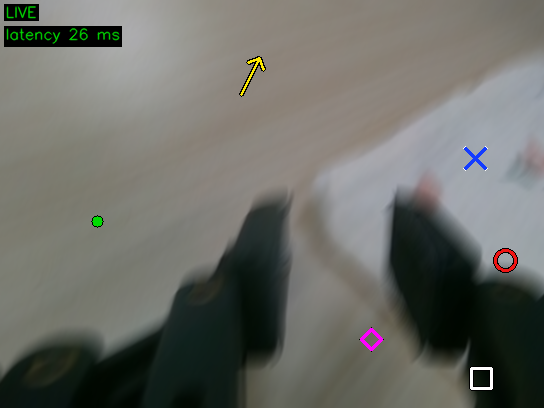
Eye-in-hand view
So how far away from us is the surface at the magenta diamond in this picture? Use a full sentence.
The distance between the lens and the surface at the magenta diamond is 12.5 centimetres.
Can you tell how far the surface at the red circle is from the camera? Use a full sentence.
The surface at the red circle sits 14.9 centimetres from the camera.
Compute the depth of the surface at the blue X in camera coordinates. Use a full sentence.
The range from the camera to the surface at the blue X is 17.8 centimetres.
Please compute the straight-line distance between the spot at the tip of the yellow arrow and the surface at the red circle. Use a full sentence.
The spot at the tip of the yellow arrow and the surface at the red circle sit about 15.0 centimetres from each other.
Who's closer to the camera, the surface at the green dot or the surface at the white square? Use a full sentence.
Weighing the surface at the green dot against the surface at the white square for camera distance, the nearer is the surface at the white square.
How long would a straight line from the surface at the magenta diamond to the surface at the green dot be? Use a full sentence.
The surface at the green dot lies at a distance from the surface at the magenta diamond of about 10.2 centimetres.
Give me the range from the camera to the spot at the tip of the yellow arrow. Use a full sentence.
The camera sees the spot at the tip of the yellow arrow at a depth of 18.8 centimetres.
